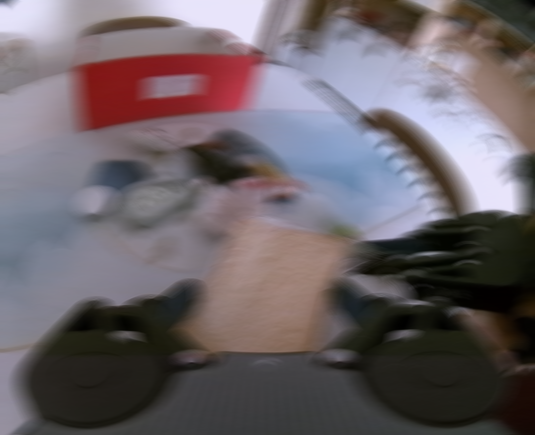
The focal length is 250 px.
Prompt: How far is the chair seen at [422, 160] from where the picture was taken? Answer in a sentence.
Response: Relative to the camera, the chair seen at [422, 160] sits at a depth of 587 mm.

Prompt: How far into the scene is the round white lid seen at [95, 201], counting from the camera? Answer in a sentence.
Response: Looking through the camera, the round white lid seen at [95, 201] is about 218 mm away.

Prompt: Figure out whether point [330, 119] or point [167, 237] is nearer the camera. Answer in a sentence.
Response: Of point [330, 119] and point [167, 237], the one nearer the lens is point [167, 237].

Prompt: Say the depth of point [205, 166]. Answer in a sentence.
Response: In this image, the depth of point [205, 166] is roughly 293 mm.

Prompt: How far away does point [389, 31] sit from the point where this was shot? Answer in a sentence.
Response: Point [389, 31] is at a depth of 1653 mm.

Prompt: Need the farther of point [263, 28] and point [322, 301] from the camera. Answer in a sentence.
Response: In terms of distance to the camera, between point [263, 28] and point [322, 301] the larger belongs to point [263, 28].

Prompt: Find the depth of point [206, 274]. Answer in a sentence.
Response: Point [206, 274] appears at a camera distance of 224 mm.

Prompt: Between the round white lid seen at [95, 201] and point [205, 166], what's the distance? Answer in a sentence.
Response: Between the round white lid seen at [95, 201] and point [205, 166], the distance is 136 mm.

